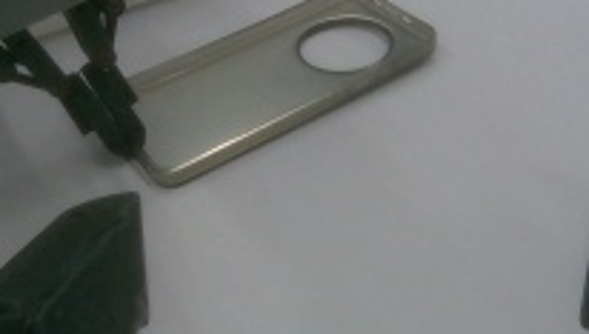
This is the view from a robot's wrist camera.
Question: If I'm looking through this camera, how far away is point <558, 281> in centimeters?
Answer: 22.5 cm.

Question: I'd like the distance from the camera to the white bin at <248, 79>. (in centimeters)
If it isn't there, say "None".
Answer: None

